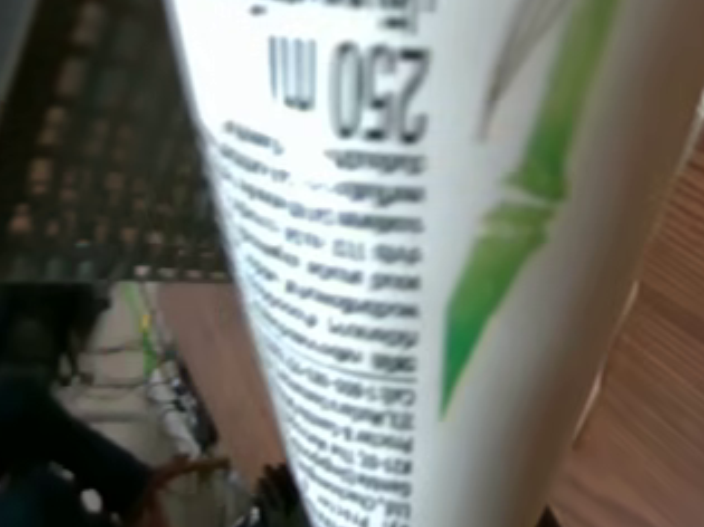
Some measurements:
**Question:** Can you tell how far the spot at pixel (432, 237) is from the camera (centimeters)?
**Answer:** Seen from the camera, the spot at pixel (432, 237) lies at a depth of 6.6 centimeters.

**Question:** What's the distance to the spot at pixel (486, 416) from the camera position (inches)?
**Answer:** In camera coordinates, the spot at pixel (486, 416) has a depth of 2.9 inches.

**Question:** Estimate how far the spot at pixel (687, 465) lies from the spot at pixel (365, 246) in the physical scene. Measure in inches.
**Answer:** Measured in 3D, the distance from the spot at pixel (365, 246) to the spot at pixel (687, 465) is 12.9 inches.

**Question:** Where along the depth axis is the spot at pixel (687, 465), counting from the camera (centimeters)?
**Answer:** Looking through the camera, the spot at pixel (687, 465) is about 33.7 centimeters away.

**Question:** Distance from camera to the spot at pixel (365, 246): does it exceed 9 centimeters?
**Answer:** No.

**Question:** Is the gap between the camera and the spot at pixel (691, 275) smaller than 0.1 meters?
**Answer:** No.

